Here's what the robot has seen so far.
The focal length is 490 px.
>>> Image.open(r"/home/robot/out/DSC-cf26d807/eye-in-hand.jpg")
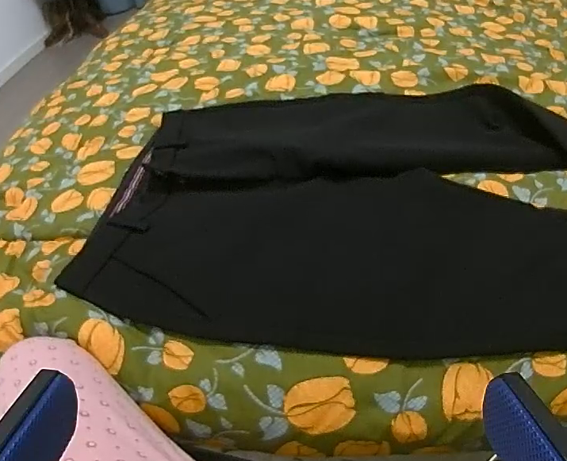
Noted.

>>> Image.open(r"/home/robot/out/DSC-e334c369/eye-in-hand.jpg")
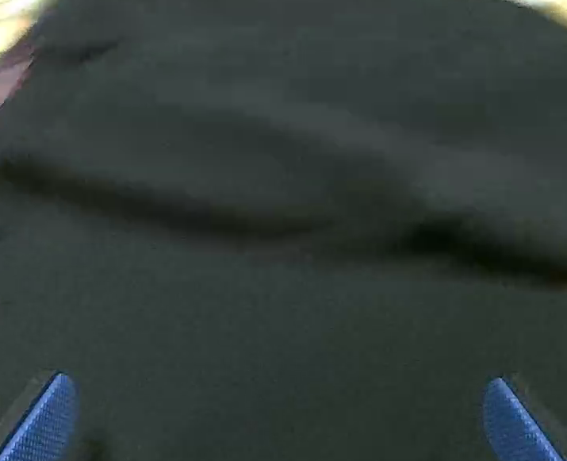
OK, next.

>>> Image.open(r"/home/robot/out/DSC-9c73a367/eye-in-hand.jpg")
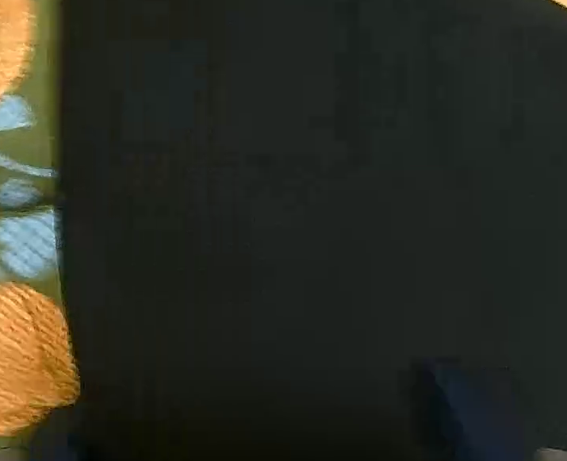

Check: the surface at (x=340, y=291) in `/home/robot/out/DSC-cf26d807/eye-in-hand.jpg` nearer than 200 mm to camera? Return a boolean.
False
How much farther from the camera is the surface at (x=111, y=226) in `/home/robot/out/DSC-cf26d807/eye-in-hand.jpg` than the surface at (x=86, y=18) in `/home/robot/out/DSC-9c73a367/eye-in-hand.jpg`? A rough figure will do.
360 mm
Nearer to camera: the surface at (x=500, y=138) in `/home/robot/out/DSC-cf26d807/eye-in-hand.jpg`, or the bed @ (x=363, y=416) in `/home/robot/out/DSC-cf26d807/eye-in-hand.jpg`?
The bed @ (x=363, y=416) in `/home/robot/out/DSC-cf26d807/eye-in-hand.jpg`
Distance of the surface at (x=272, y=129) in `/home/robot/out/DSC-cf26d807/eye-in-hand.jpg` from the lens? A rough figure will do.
603 mm
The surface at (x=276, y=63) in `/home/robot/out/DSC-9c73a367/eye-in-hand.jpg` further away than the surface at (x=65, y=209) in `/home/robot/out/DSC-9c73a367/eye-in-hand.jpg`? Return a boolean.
True
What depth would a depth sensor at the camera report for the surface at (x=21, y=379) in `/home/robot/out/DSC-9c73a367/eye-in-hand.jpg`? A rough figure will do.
98 mm
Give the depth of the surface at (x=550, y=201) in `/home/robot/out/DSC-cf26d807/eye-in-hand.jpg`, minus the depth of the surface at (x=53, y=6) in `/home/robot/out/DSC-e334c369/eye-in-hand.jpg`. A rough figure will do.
252 mm
